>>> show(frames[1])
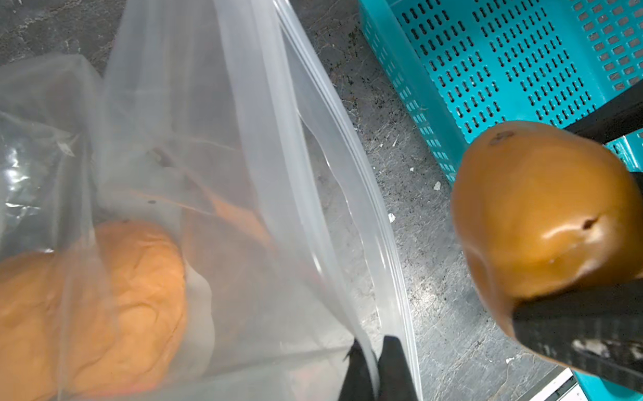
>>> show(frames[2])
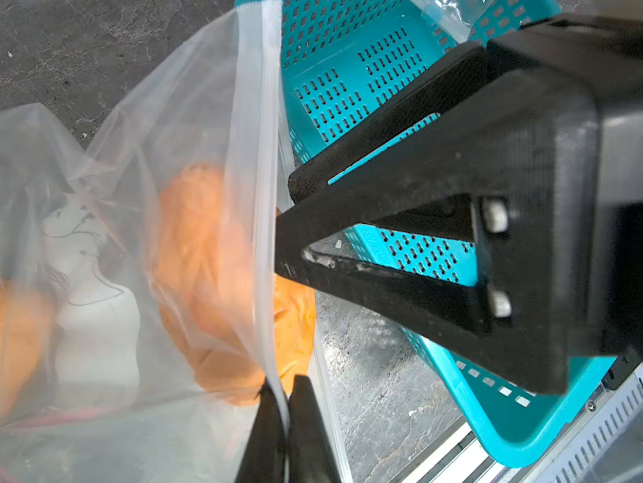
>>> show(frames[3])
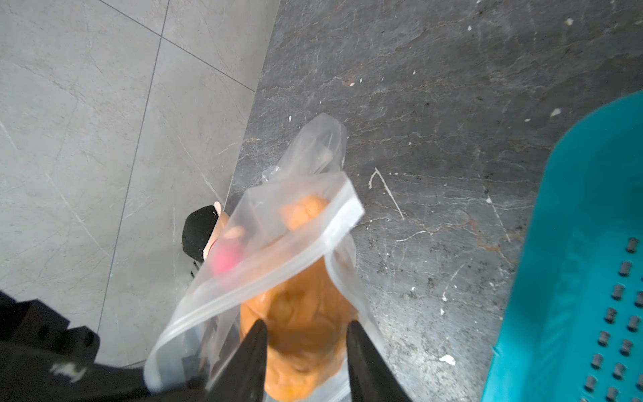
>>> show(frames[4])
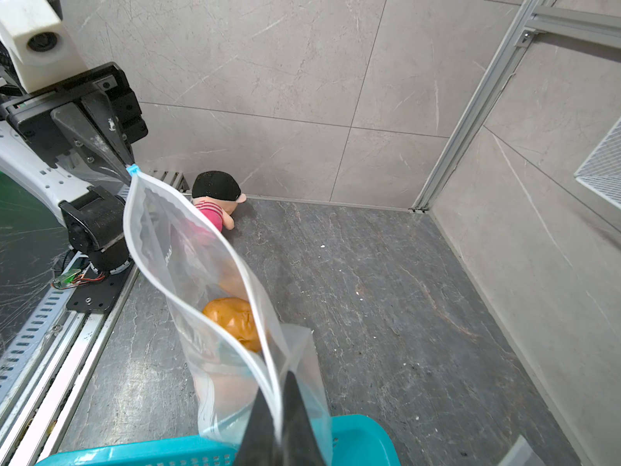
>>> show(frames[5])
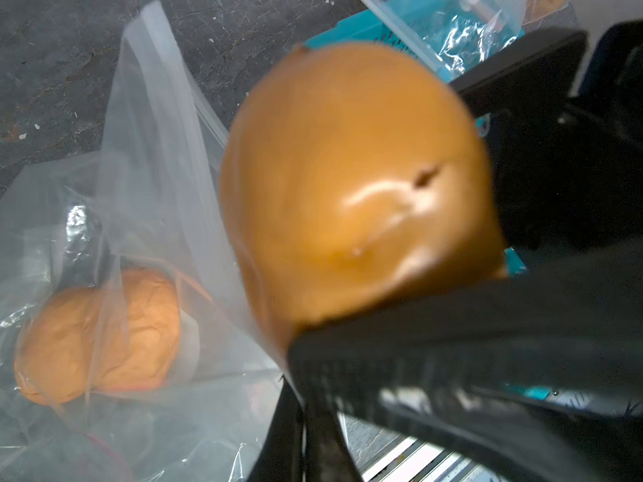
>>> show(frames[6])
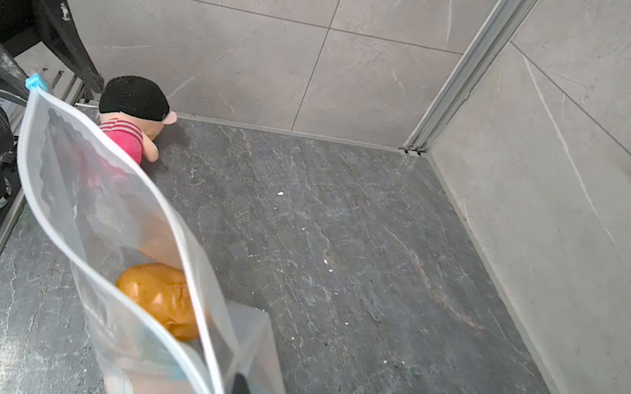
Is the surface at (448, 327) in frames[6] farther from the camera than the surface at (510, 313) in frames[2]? yes
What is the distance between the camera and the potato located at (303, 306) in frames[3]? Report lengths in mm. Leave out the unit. 91
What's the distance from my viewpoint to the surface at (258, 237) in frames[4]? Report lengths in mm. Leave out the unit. 590
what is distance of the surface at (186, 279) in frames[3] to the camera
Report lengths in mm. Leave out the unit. 618
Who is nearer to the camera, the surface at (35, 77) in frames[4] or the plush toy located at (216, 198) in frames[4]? surface at (35, 77) in frames[4]
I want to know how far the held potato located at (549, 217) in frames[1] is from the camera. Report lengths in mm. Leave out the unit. 78
